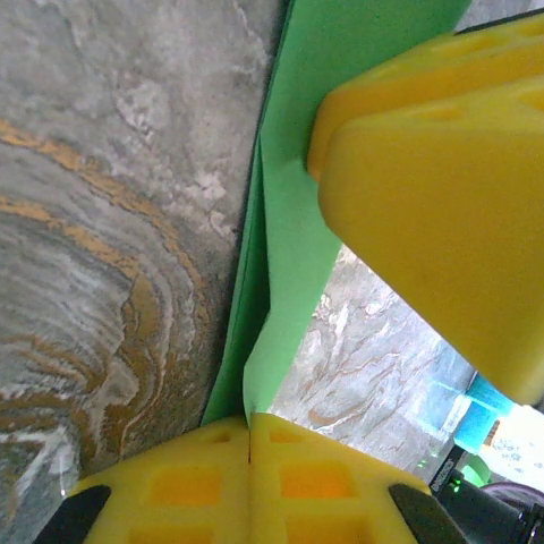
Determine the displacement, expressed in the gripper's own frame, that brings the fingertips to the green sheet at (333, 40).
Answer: 13 millimeters right, 75 millimeters up and 11 millimeters forward.
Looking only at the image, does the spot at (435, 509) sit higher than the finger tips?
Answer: No.
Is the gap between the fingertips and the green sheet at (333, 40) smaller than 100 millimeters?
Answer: Yes.
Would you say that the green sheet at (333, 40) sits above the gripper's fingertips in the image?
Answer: Yes.
